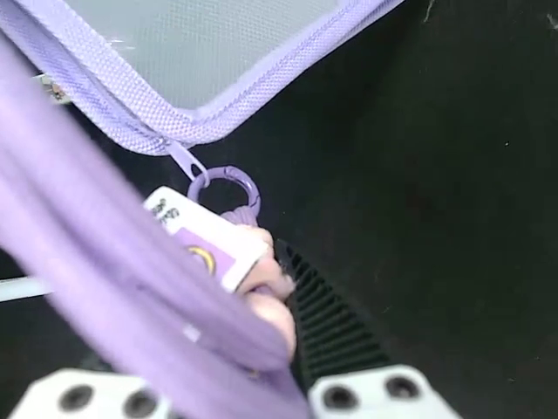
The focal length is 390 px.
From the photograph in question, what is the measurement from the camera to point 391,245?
26.4cm

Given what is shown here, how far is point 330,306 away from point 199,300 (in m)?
0.036

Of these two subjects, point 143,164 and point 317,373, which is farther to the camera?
point 143,164

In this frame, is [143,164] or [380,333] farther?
[143,164]

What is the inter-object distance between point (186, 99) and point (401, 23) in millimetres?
142

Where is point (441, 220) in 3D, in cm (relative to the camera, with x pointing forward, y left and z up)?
(26.8, -11.3, -1.0)

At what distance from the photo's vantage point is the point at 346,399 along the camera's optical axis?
0.257ft

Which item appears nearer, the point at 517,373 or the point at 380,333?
the point at 380,333

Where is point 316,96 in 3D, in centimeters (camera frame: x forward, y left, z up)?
(24.5, -2.6, 6.8)

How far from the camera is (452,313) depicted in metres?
0.278

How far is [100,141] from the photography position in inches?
9.06

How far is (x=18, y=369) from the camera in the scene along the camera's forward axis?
240 mm

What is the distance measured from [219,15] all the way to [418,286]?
8.41 inches

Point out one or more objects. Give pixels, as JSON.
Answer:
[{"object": "white label", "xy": [205, 245]}]

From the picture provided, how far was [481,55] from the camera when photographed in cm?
25.8

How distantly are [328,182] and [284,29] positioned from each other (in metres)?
0.095

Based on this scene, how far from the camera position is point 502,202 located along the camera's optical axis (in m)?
0.273

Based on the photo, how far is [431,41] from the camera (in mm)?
252
